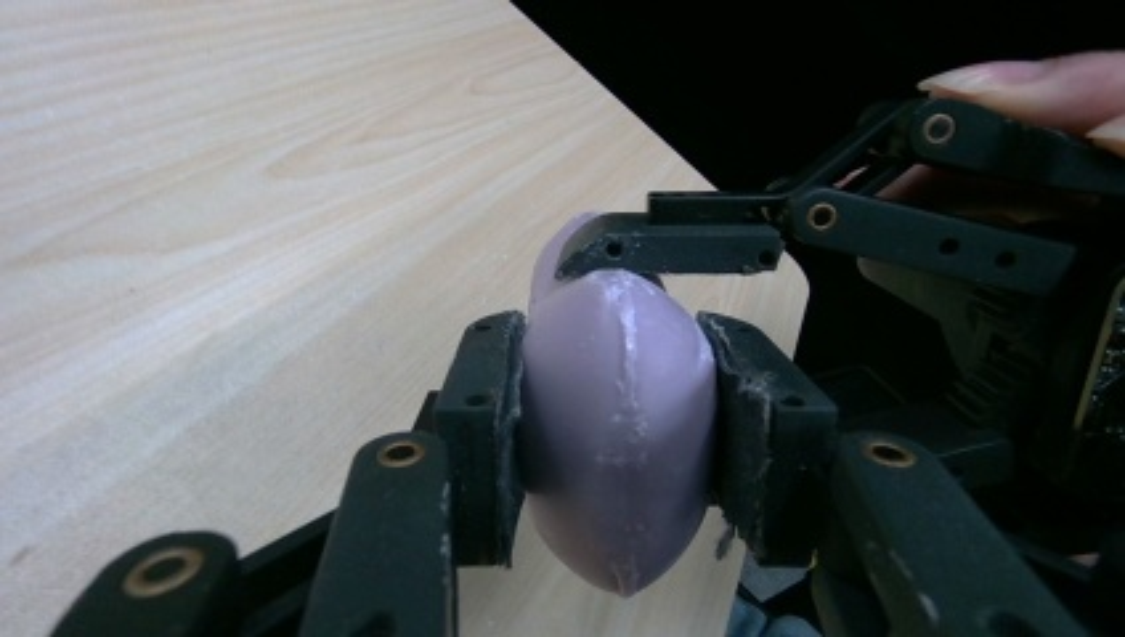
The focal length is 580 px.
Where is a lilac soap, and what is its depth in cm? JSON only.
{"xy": [619, 364], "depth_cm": 7.8}
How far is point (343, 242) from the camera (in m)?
0.238
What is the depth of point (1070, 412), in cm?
11.0
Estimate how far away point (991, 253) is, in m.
0.103
